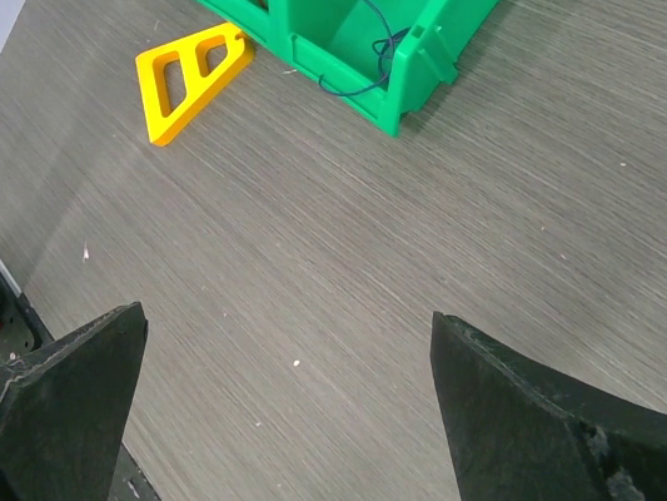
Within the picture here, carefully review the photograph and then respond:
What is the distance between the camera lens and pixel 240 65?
1.563 ft

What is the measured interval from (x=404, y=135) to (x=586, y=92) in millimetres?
120

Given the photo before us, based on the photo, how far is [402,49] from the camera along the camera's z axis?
0.328m

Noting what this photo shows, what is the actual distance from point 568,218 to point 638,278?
0.053 metres

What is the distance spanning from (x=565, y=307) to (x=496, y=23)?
0.199 metres

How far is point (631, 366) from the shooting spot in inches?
12.83

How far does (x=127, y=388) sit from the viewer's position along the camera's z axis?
0.434 feet

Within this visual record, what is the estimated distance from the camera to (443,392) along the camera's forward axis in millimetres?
140

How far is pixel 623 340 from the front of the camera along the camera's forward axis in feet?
1.080

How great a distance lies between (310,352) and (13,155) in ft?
1.555

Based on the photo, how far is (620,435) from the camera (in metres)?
0.069

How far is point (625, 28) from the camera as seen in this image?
348 mm

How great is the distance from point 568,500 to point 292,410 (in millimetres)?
363

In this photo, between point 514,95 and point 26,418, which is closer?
point 26,418

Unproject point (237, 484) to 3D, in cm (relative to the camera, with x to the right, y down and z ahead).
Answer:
(-8.0, 19.3, 43.9)

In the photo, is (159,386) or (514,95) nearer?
(514,95)

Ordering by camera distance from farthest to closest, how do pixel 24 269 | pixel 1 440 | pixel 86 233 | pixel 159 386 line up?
pixel 24 269, pixel 86 233, pixel 159 386, pixel 1 440

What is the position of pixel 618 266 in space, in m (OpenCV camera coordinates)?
(0.170, 0.010, 0.335)

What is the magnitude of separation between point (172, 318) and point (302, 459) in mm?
176

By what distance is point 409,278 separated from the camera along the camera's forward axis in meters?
0.392

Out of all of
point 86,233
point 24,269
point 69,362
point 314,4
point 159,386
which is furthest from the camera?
point 24,269

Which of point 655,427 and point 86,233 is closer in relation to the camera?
point 655,427

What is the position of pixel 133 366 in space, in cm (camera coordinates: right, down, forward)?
(-5.3, 3.1, 13.9)
